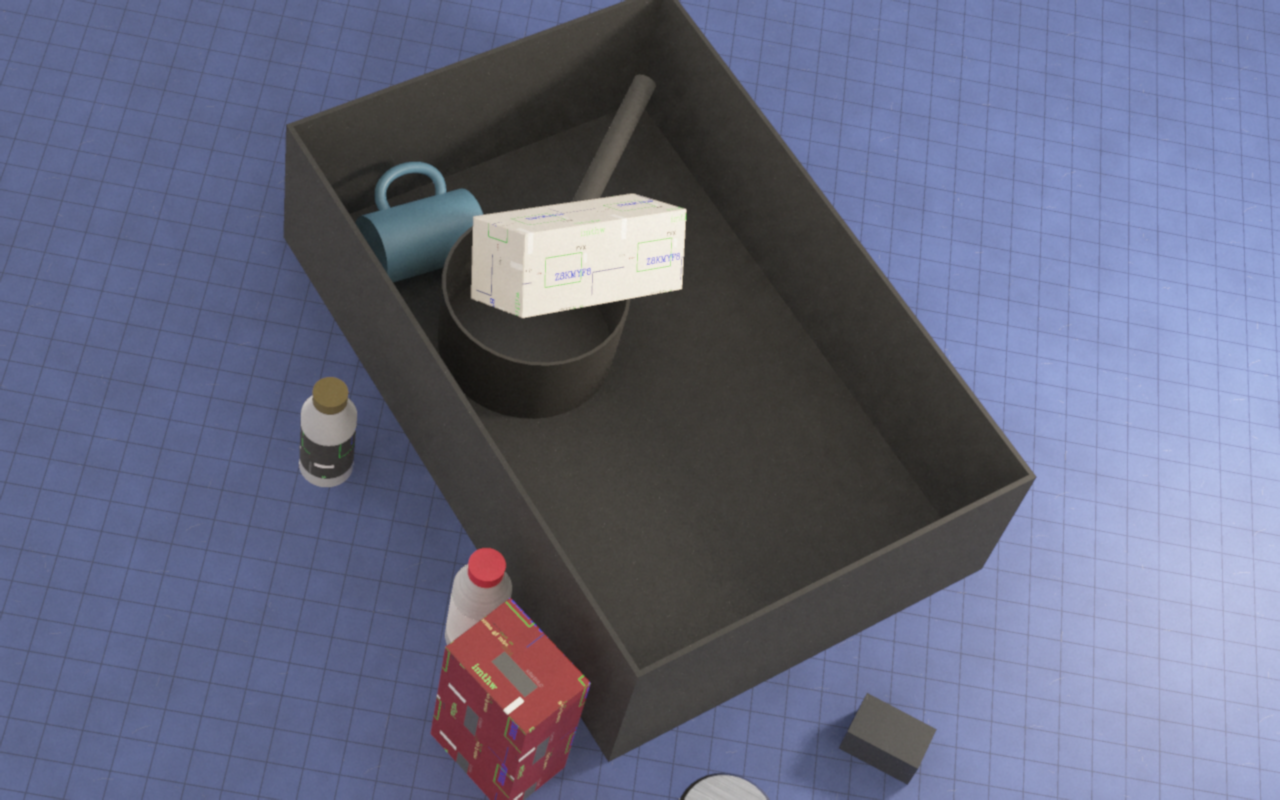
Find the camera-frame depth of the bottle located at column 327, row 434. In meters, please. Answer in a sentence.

The depth at the bottle located at column 327, row 434 is 1.92 meters.

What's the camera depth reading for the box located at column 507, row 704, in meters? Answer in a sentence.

The box located at column 507, row 704 sits 1.72 meters from the camera.

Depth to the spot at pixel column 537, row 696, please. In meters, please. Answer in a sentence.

The spot at pixel column 537, row 696 is at a depth of 1.73 meters.

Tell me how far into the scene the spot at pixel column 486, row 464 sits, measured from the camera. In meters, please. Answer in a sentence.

From where the picture was taken, the spot at pixel column 486, row 464 is about 1.87 meters away.

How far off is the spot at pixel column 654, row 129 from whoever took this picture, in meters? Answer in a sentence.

Along the camera's viewing axis, the spot at pixel column 654, row 129 is 2.25 meters out.

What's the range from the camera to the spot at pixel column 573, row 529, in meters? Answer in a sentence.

In this image, the depth of the spot at pixel column 573, row 529 is roughly 2.00 meters.

